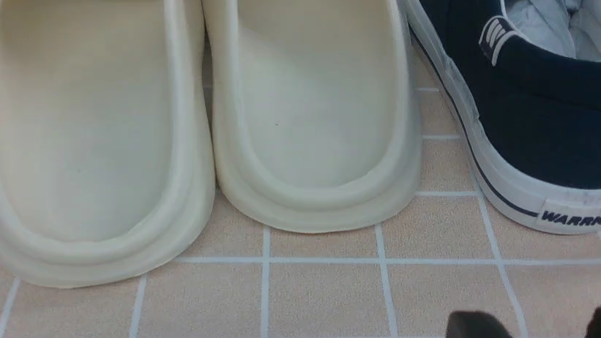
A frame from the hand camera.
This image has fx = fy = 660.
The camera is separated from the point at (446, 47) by 336 mm.
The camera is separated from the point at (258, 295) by 268 mm.
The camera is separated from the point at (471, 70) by 308 mm.
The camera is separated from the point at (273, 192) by 278 mm.
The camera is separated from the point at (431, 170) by 327 mm.
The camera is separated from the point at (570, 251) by 290 mm.
